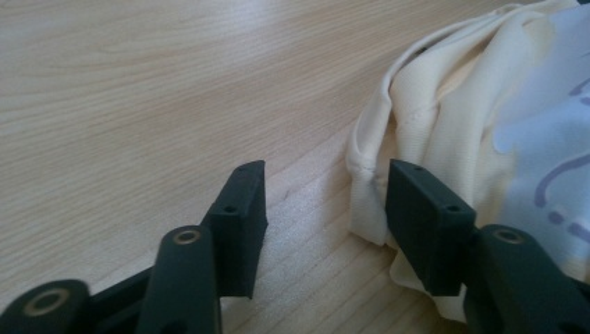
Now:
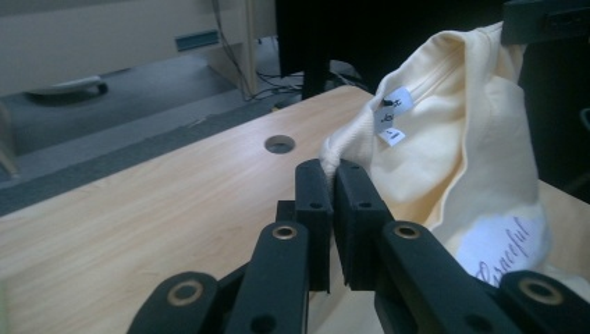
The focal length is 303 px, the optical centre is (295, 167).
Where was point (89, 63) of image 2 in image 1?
out of view
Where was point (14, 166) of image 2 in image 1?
out of view
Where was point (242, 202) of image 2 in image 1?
out of view
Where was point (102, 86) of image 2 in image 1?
out of view
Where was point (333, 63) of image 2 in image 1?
out of view
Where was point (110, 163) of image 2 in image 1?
out of view
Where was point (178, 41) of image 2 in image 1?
out of view
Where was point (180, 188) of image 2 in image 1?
out of view
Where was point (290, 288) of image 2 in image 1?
on the gripper
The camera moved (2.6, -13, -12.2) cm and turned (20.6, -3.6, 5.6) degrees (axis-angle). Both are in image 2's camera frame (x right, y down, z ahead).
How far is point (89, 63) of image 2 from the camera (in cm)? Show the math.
Same point in image 1: out of view, so can't triangulate
Depth: about 119.3 cm
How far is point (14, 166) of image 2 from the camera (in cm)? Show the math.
Same point in image 1: out of view, so can't triangulate
Depth: about 121.4 cm
